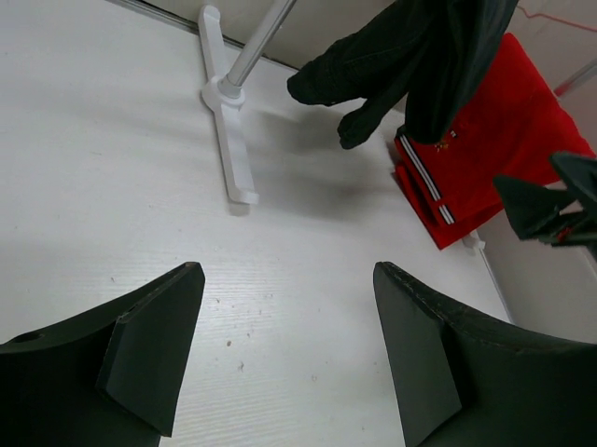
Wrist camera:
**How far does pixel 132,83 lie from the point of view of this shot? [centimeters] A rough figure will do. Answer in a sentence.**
The camera sees pixel 132,83 at a depth of 47 cm.

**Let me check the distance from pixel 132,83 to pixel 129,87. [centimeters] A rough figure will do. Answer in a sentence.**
The distance from pixel 132,83 to pixel 129,87 is 1 cm.

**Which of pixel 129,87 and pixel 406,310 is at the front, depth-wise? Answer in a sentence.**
When pixel 129,87 and pixel 406,310 are compared by distance to the camera, the closer is pixel 406,310.

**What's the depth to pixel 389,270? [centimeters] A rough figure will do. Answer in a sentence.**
From the lens, pixel 389,270 is about 13 cm away.

